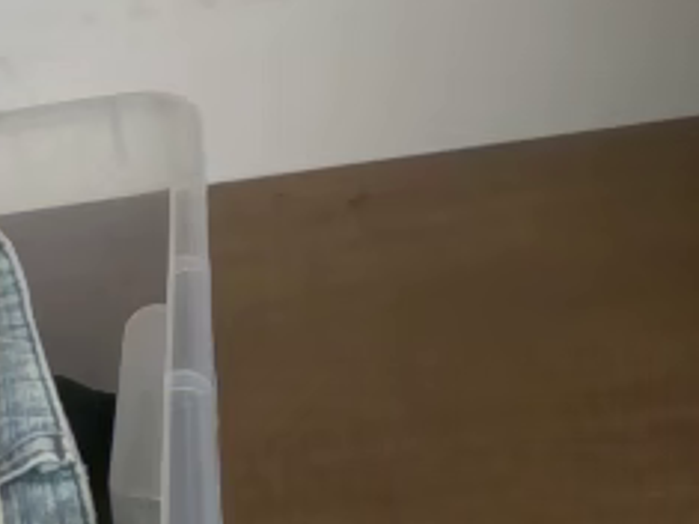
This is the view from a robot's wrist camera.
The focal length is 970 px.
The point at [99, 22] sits 22 inches from the camera.
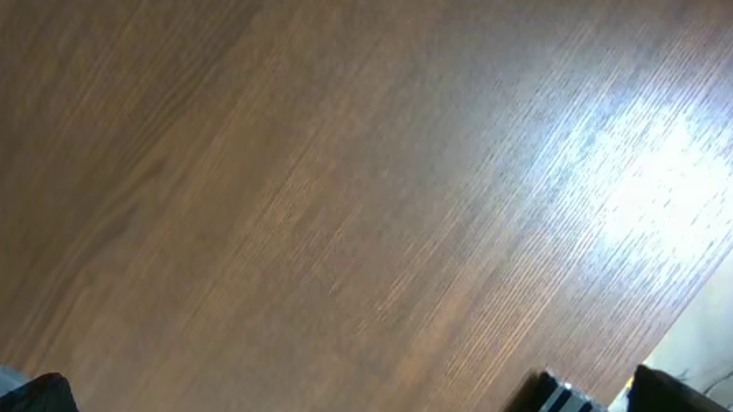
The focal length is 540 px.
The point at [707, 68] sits 15 inches from the camera.
